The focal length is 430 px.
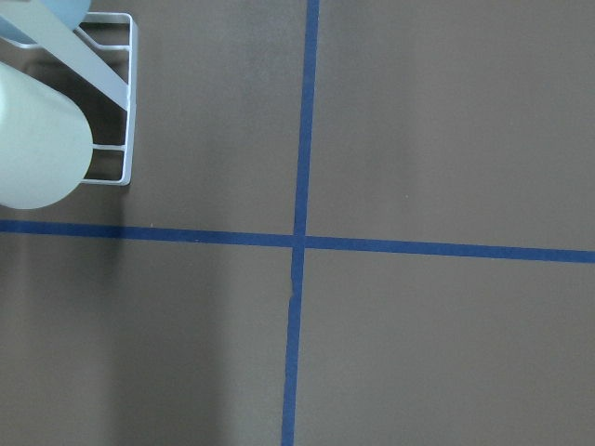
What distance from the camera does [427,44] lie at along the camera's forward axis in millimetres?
356

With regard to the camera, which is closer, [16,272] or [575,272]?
[16,272]

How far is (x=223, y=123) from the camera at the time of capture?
34.6 centimetres

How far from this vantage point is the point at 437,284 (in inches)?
13.79

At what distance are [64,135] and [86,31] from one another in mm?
155

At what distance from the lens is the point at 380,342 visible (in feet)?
1.137

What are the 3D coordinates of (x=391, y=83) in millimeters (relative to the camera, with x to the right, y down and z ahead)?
(77, -114, 354)

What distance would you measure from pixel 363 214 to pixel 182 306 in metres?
0.161

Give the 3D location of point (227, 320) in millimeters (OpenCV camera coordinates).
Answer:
(-57, 78, 341)

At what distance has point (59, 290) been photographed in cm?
33.5

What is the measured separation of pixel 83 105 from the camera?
339 mm

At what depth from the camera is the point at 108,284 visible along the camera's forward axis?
1.105ft

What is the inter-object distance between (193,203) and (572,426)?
360mm

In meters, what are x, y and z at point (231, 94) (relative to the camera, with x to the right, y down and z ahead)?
(-0.054, -0.103, 0.346)

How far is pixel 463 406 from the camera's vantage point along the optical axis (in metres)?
0.349

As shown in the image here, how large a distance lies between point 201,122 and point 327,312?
183 mm

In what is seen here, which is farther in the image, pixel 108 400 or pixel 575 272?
pixel 575 272

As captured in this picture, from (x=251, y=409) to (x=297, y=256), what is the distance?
12.6 centimetres

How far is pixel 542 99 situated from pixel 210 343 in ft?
1.111

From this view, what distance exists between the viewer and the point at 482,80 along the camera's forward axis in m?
0.357
